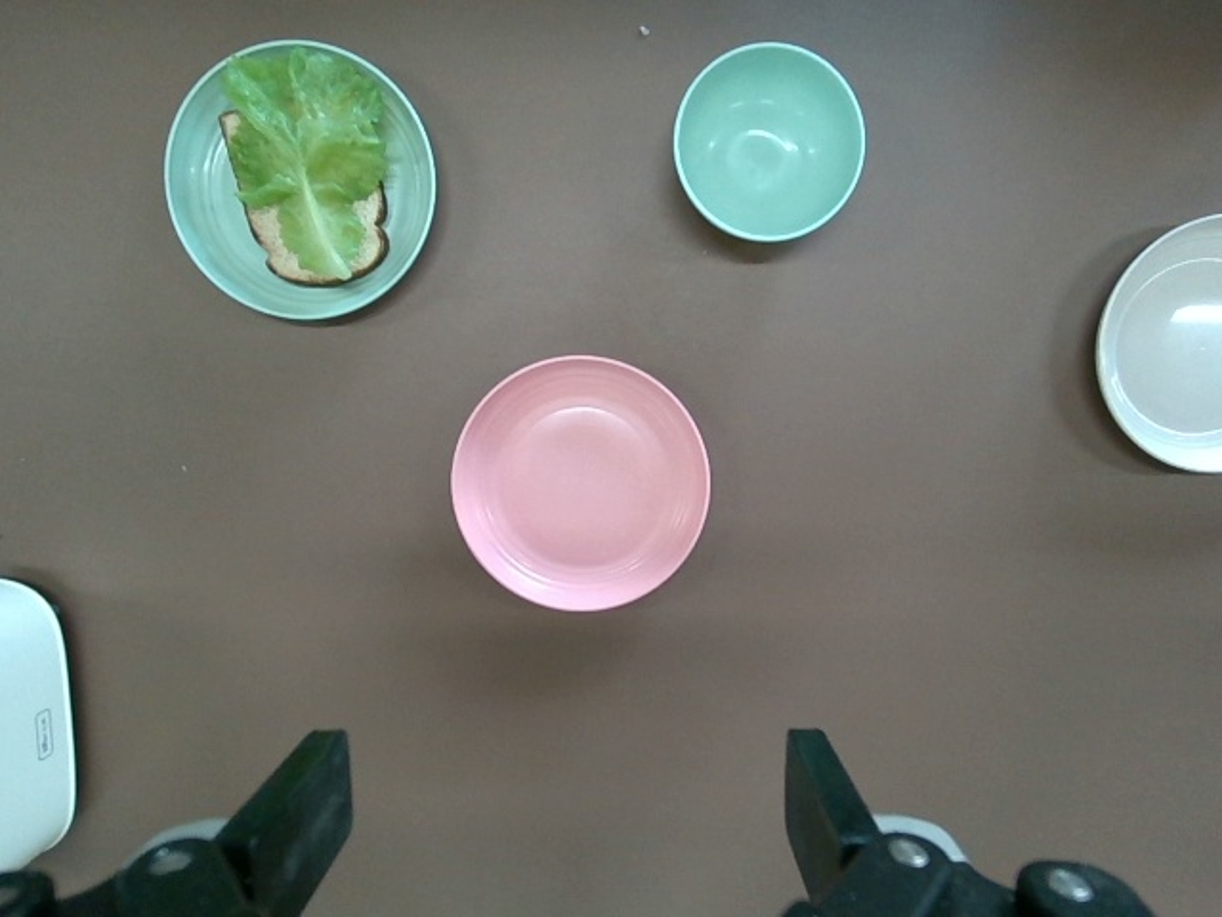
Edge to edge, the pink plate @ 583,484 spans 0.20 m.
